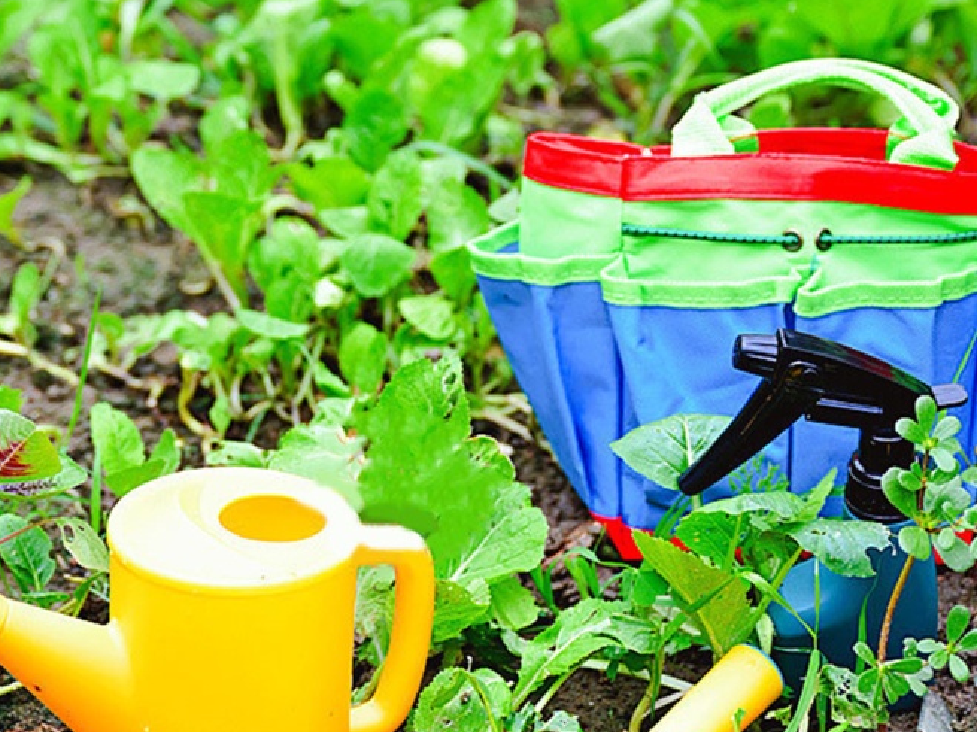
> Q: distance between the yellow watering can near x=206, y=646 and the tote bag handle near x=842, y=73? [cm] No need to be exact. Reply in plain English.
I get 40 cm.
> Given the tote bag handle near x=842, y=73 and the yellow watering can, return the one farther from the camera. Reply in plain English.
It's the tote bag handle.
